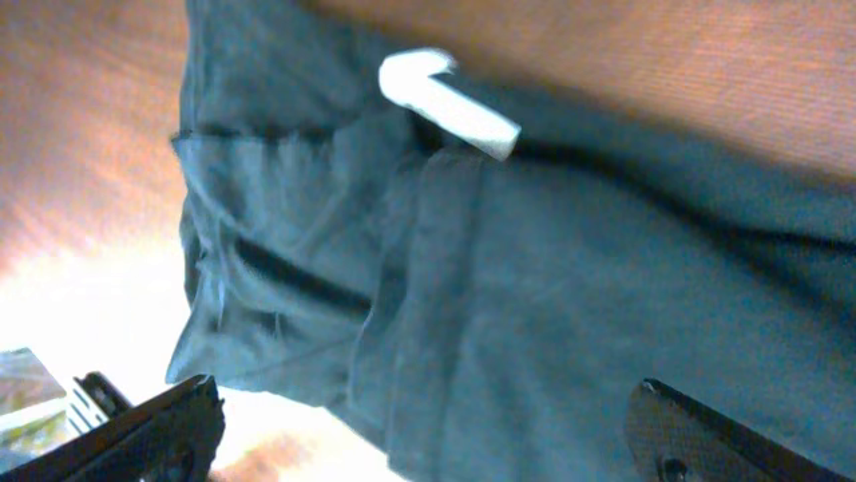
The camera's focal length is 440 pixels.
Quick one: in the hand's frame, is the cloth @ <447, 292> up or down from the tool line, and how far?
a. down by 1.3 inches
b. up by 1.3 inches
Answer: a
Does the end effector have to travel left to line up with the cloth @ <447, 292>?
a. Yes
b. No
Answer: b
